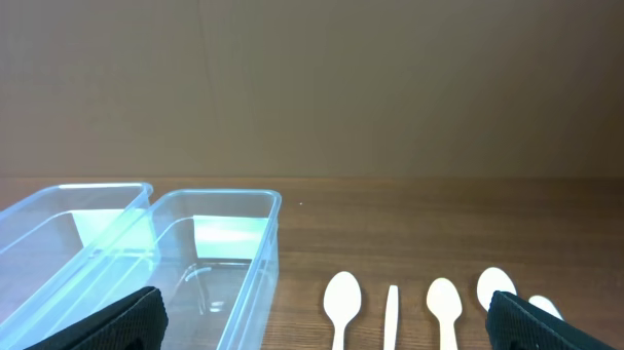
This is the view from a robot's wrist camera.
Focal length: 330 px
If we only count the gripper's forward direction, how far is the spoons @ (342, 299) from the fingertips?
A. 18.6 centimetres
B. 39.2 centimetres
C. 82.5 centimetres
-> A
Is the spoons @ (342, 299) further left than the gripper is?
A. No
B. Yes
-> A
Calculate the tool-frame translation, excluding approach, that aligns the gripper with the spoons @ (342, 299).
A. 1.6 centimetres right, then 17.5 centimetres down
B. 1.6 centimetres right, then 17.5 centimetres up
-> A
